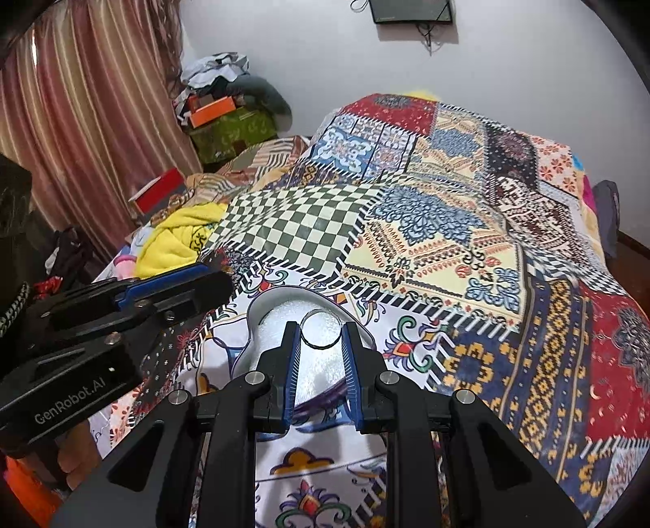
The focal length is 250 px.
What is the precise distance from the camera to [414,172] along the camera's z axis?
18.05 inches

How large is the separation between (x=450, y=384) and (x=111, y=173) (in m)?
1.902

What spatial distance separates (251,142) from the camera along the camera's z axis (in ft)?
4.731

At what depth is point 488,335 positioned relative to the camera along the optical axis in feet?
0.507

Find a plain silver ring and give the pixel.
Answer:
[322,329]

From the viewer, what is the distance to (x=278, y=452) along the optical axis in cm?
14.0

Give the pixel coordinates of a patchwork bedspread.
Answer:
(447,228)

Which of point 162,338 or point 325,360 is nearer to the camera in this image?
point 325,360

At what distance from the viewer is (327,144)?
0.503m

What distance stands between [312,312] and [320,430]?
3.58 inches

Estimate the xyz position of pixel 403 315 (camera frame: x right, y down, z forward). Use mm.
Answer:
(71, 38, 196)

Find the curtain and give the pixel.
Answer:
(81, 114)

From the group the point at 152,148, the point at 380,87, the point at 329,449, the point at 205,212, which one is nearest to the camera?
the point at 329,449

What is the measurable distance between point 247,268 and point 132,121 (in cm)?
180.6

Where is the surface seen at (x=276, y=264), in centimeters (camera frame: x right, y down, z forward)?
(-4.4, -0.5, 26.6)

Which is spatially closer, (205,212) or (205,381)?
(205,381)

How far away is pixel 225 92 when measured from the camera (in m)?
1.172

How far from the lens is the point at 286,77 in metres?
1.271

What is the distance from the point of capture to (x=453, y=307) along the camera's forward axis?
0.174 metres

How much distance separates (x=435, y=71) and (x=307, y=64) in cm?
75.2
